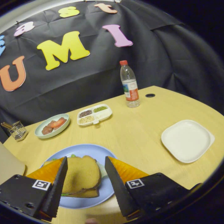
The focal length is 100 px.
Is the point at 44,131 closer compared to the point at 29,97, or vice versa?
the point at 44,131

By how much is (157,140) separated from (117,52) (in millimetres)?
761

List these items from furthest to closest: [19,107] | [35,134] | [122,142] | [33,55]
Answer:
1. [19,107]
2. [33,55]
3. [35,134]
4. [122,142]

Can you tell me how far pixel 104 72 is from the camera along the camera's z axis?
0.704 metres

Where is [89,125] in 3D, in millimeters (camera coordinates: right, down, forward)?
(-93, 64, 403)

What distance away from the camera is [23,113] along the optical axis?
1.966 ft

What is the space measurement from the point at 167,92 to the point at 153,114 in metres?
0.297

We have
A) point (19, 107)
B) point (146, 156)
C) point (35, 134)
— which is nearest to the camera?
point (146, 156)

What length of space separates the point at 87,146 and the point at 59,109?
1.936ft

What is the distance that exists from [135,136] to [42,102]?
0.719 meters

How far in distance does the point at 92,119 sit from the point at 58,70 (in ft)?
1.721

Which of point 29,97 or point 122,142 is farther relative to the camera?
point 29,97

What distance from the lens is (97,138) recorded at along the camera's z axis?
307 mm

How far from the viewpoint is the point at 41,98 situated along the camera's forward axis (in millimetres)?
624

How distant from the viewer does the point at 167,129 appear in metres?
0.243

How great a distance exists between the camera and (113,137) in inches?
11.50

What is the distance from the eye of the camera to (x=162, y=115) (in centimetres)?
33.3

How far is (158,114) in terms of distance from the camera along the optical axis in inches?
13.68

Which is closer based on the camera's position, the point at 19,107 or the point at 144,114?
the point at 144,114

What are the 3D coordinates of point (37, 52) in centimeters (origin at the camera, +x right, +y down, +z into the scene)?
(-53.7, -55.9, 48.3)

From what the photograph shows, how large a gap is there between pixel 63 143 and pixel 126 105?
35.3 centimetres

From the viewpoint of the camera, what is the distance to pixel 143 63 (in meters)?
0.747

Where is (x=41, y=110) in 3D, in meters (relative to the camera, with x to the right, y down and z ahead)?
(-0.554, -0.016, 0.652)
